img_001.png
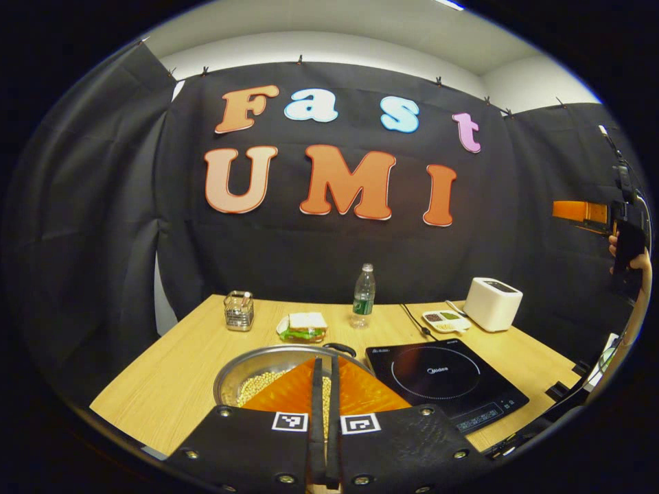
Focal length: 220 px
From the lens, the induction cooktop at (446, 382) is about 30.4 cm away.
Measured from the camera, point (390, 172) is 79.5 cm away.
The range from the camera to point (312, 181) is 80.2 cm.
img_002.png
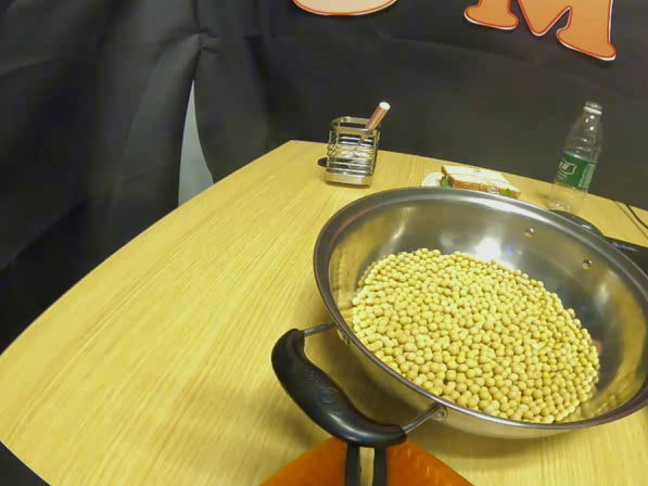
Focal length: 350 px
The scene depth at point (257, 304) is 27.6 cm.
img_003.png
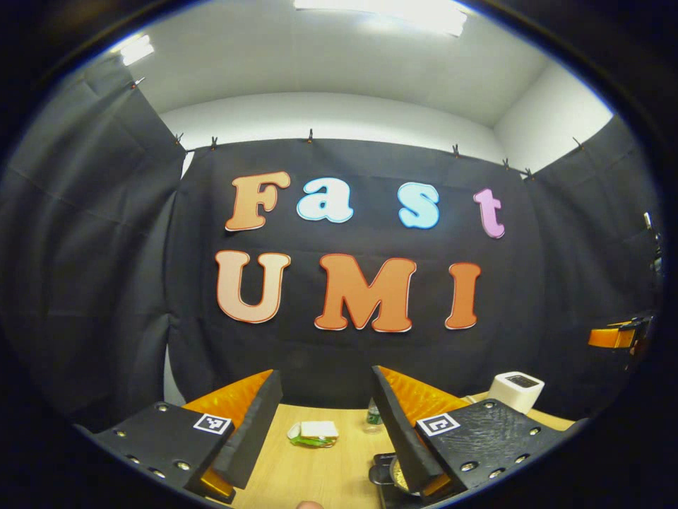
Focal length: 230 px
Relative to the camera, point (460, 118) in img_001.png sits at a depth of 72.0 cm.
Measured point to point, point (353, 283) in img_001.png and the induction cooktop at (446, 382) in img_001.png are 63.3 cm apart.
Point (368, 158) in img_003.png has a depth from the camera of 90.6 cm.
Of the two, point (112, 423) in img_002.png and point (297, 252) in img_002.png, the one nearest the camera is point (112, 423) in img_002.png.
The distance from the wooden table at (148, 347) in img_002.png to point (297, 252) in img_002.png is 18.1 cm.
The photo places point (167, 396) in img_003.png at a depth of 58.2 cm.
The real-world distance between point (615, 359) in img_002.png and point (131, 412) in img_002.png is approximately 35.1 cm.
